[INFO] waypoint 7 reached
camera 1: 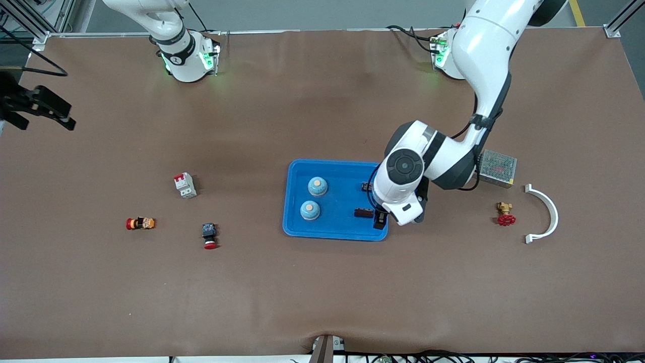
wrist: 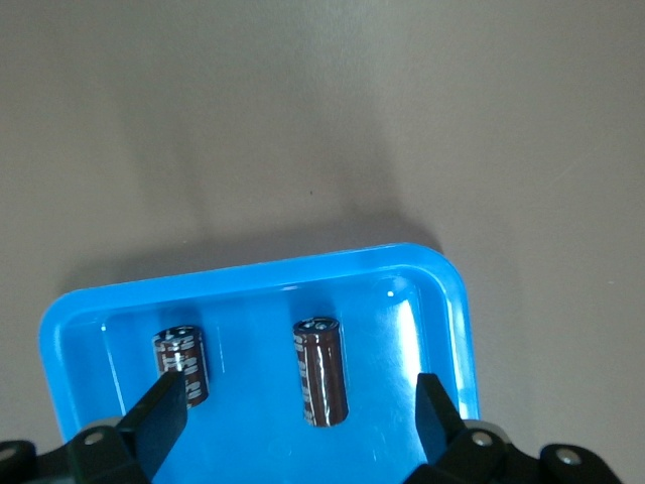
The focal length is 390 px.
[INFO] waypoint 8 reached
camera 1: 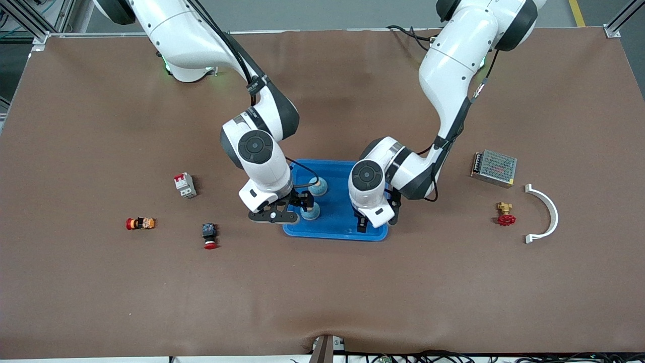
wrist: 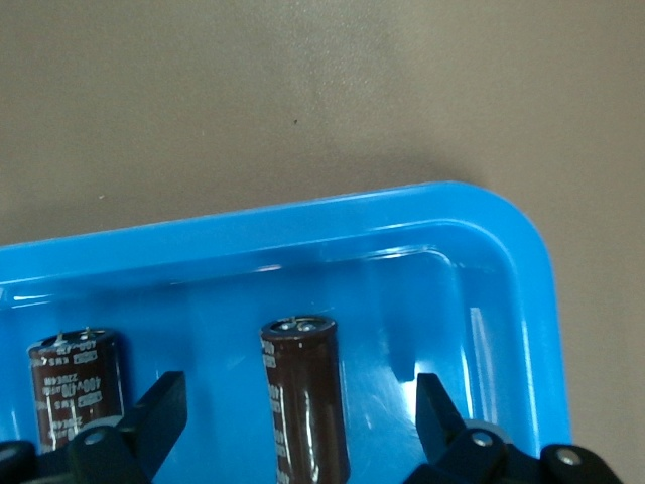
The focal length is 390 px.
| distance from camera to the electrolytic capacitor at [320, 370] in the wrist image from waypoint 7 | 23.4 centimetres |
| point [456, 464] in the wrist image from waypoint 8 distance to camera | 9.2 centimetres |
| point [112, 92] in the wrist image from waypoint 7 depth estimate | 24.8 centimetres |
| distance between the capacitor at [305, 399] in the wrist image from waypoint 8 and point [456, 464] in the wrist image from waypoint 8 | 6.0 centimetres |
